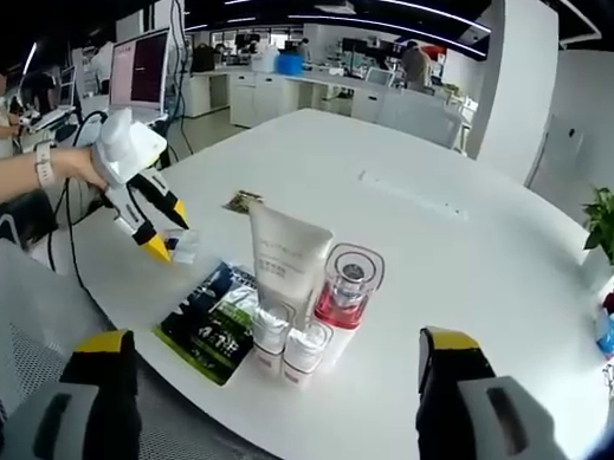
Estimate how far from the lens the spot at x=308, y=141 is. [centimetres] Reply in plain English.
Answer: Measured from the camera, the spot at x=308, y=141 is 76.3 centimetres away.
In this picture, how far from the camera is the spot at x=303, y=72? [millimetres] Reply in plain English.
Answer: In this image, the depth of the spot at x=303, y=72 is roughly 2625 millimetres.
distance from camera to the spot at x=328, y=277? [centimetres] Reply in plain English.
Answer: Measured from the camera, the spot at x=328, y=277 is 16.2 centimetres away.
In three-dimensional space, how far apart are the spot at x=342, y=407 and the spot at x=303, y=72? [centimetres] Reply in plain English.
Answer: A straight line from the spot at x=342, y=407 to the spot at x=303, y=72 would be 320.0 centimetres long.
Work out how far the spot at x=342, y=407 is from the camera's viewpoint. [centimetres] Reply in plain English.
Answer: The estimated depth of the spot at x=342, y=407 from the camera is 21.5 centimetres.
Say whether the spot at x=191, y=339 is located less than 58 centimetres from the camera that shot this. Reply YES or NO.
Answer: YES
